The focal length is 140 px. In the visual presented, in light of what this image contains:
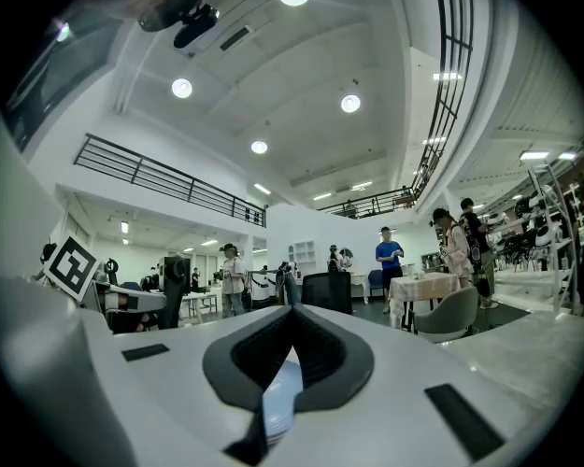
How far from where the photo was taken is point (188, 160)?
3.548 m

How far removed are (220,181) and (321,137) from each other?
13.667ft

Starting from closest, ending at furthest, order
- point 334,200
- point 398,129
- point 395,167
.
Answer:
point 398,129 < point 395,167 < point 334,200

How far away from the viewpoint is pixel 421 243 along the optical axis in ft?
14.879

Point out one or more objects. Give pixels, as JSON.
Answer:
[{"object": "blue plate", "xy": [280, 399]}]

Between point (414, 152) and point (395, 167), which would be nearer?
point (414, 152)

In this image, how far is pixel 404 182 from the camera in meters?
6.076

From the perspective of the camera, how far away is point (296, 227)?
4775 mm

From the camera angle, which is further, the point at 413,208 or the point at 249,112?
the point at 413,208

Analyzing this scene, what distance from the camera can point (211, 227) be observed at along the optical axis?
3842 millimetres

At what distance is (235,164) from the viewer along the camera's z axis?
4.819 m

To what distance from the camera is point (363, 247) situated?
374.6cm

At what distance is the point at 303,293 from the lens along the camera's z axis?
1297 mm

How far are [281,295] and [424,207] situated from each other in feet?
17.452

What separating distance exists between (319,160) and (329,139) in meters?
1.189

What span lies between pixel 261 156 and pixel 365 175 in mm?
5728

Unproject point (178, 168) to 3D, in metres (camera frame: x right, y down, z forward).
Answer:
(-3.251, -1.884, 3.266)

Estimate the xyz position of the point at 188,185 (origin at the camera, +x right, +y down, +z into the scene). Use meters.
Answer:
(-2.956, -1.385, 3.434)
